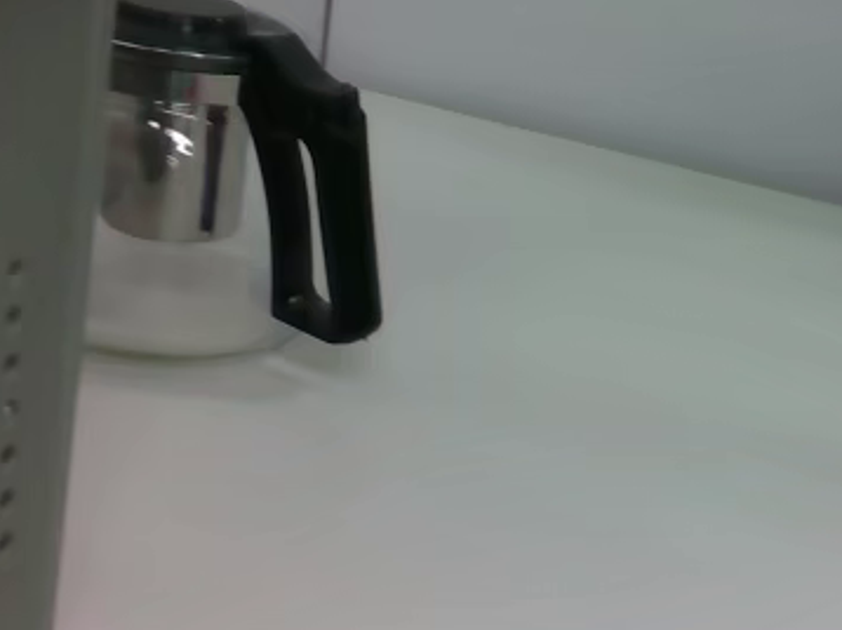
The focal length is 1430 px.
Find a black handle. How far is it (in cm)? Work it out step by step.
Position in the image: (295, 106)
Endpoints: (290, 32), (337, 341)
Span in pixels = sqrt((337 - 290)**2 + (341 - 32)**2) = 313 px
Physical span ~ 10.9 cm
Distance = focal length * physical span / span in pixels = 1430 * 10.9 / 313 = 49.8 cm
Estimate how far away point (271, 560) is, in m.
0.411
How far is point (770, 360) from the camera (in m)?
0.614
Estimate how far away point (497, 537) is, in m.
0.442
